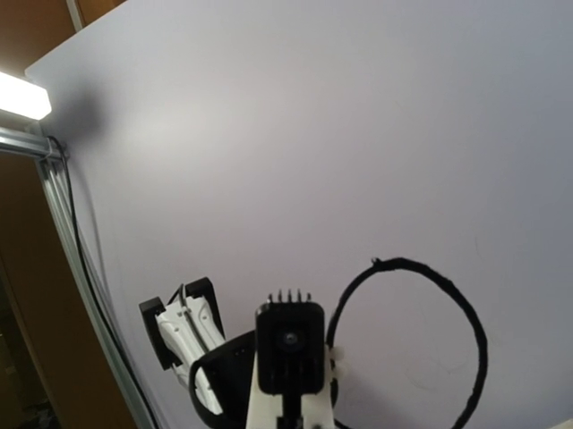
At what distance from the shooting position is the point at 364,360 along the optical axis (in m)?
0.681

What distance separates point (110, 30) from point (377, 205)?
0.560 metres

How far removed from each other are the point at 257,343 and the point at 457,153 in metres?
0.536

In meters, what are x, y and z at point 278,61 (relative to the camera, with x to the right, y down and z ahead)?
(-0.005, -0.245, 0.706)

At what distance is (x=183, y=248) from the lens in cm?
73.4

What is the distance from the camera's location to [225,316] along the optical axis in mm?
720

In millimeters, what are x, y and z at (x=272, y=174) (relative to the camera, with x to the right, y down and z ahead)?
(-15, -63, 707)

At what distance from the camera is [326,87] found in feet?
2.272

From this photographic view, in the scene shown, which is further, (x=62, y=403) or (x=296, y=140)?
(x=62, y=403)

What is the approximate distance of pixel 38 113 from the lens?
68.7 cm

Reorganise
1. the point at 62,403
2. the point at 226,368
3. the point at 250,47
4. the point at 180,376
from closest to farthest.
1. the point at 226,368
2. the point at 180,376
3. the point at 250,47
4. the point at 62,403

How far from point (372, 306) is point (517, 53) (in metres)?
0.453

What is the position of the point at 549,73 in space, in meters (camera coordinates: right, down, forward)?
(0.414, -0.219, 0.631)

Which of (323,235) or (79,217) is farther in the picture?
(79,217)

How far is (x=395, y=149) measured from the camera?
2.211 ft

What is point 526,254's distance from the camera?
638mm

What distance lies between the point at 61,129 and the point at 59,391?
90.9 centimetres

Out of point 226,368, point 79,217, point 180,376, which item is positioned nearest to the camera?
point 226,368

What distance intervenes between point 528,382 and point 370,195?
386 mm

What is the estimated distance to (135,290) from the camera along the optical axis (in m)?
0.749

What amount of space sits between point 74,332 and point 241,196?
85.8 centimetres

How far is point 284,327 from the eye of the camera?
0.738ft
